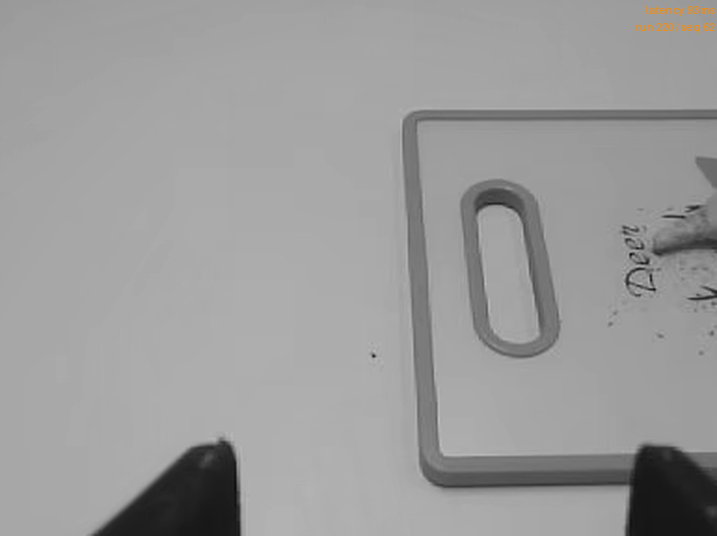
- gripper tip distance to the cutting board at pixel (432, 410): 27 cm
